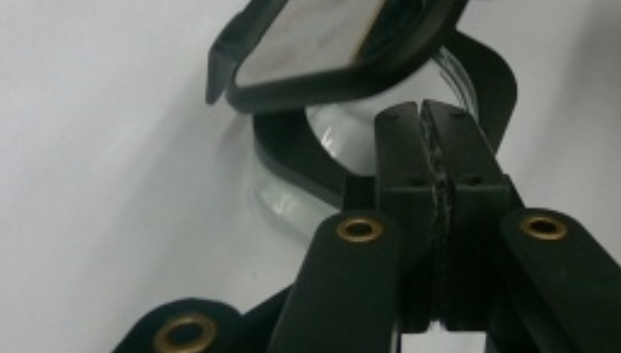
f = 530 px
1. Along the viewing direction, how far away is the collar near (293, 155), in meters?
approx. 0.158 meters
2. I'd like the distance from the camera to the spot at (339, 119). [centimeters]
approx. 24.9 centimeters
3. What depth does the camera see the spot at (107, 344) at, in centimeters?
approx. 21.2 centimeters
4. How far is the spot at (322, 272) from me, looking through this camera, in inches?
approx. 2.7 inches
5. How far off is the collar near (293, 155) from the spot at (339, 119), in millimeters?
approx. 95 millimeters
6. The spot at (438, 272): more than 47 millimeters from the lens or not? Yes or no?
yes
